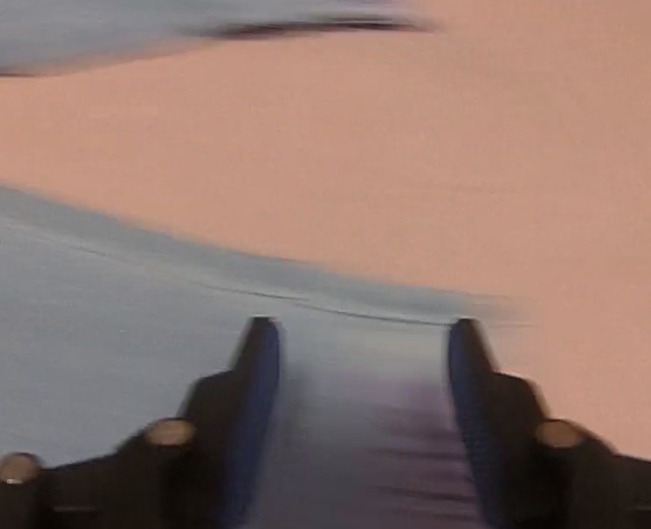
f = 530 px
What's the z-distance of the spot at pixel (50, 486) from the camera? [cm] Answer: It's roughly 7.5 cm from the lens.
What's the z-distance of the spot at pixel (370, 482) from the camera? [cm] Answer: It's roughly 14.0 cm from the lens.
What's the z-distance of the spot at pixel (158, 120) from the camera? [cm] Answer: It's roughly 20.4 cm from the lens.
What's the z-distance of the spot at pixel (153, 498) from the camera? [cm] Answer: It's roughly 6.9 cm from the lens.
